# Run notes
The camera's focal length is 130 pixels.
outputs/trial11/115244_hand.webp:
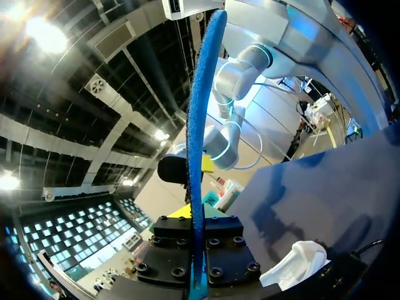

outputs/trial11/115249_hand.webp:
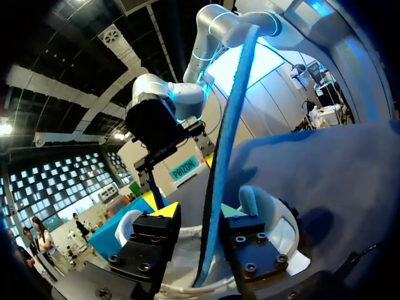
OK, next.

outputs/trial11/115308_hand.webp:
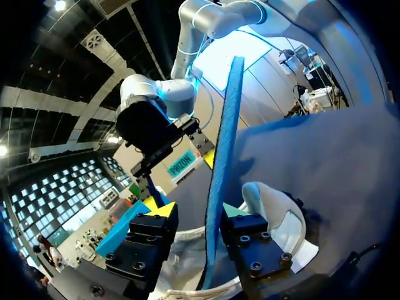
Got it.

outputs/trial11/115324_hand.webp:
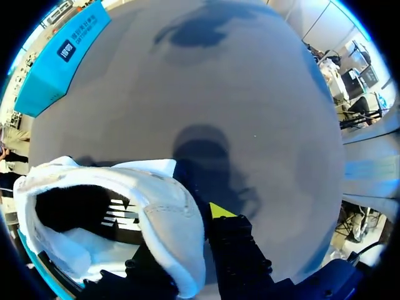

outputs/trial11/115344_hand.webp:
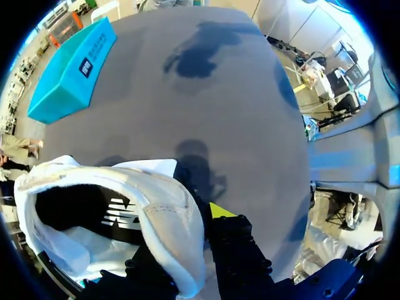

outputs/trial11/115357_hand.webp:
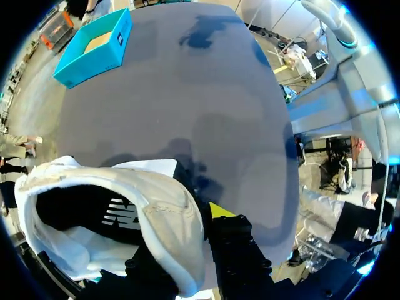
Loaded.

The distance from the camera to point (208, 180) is 38cm.
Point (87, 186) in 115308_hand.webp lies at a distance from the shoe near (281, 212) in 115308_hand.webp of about 848cm.
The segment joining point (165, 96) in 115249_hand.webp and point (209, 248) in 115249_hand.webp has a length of 26cm.
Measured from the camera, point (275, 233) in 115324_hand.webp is 15cm away.
